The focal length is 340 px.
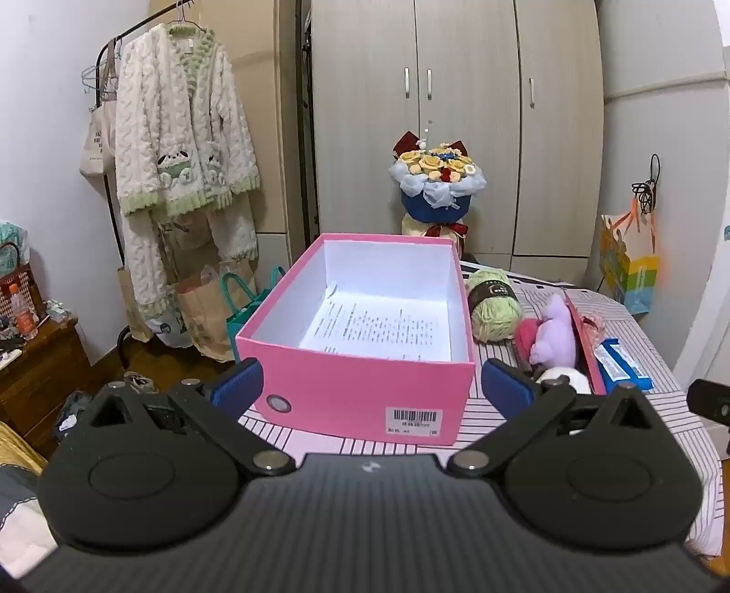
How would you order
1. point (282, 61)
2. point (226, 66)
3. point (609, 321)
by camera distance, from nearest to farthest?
point (609, 321) → point (226, 66) → point (282, 61)

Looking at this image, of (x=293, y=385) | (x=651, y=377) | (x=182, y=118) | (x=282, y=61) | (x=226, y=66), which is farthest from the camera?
(x=282, y=61)

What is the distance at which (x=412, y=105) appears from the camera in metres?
1.008

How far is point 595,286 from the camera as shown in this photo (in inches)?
44.37

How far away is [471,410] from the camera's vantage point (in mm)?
341

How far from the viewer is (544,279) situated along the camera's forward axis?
121.0 cm

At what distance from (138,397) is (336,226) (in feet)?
3.786

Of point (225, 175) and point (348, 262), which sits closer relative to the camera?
point (348, 262)

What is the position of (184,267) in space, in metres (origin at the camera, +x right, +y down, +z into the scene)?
(-0.867, -0.066, 1.444)

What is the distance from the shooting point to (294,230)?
4.578ft

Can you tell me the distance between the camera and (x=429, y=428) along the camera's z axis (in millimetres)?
285

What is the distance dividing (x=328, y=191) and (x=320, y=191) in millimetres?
30

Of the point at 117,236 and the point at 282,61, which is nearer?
the point at 282,61

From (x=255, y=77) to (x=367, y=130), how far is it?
0.516 metres

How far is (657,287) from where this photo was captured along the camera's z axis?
688 millimetres

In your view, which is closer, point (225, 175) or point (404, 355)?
point (404, 355)

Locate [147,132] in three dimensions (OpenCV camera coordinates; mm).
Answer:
(-623, -418, 747)

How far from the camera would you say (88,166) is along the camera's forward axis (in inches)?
39.59

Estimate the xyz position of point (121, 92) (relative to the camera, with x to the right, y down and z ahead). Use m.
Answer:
(-0.710, -0.542, 0.669)

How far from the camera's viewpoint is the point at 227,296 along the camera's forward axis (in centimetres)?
113.3

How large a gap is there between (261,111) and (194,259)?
2.384 feet

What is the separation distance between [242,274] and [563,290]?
111.4 cm

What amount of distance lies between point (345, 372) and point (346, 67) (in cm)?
105.5
